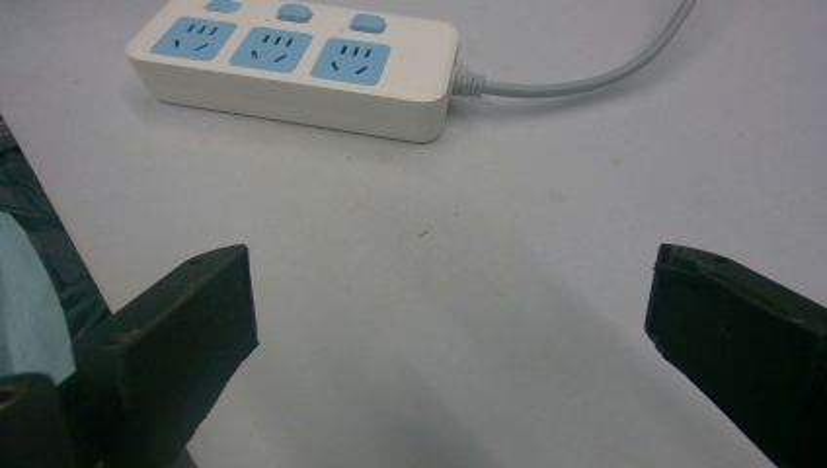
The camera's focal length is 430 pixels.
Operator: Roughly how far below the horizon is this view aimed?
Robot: 56°
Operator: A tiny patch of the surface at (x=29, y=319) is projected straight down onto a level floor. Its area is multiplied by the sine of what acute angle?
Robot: 87°
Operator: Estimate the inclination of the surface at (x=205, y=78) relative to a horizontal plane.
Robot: 86°
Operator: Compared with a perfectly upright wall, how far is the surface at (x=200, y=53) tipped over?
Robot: 89°
